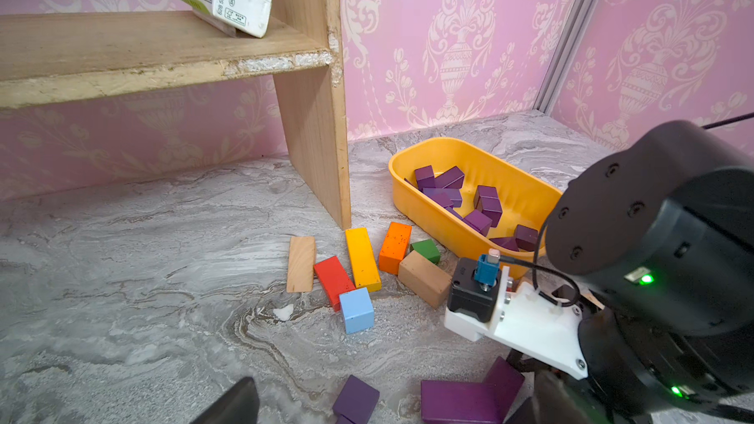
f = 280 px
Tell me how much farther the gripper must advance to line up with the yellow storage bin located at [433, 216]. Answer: Roughly 0.27 m.
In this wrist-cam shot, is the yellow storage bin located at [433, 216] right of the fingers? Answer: yep
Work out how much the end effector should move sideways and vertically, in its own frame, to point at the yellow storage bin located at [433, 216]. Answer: 0.05 m right / 0.06 m down.
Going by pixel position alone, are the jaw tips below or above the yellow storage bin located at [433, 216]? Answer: Below.
